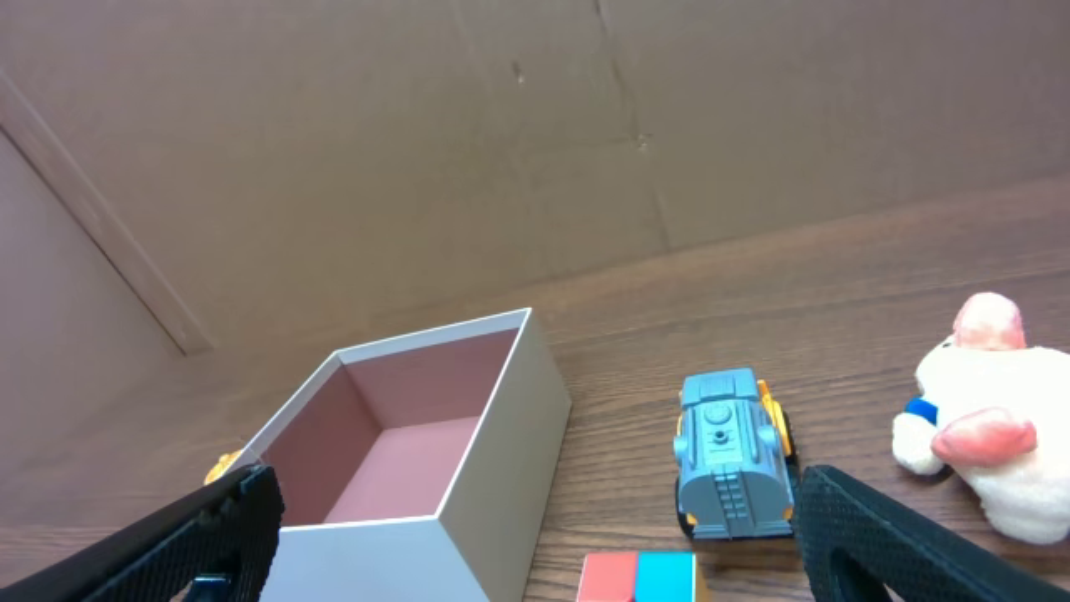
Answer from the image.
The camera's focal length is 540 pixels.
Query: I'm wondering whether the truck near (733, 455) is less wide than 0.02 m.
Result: no
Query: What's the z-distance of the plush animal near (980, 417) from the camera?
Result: It's about 0.221 m away.
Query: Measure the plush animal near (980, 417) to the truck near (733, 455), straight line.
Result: About 0.099 m apart.
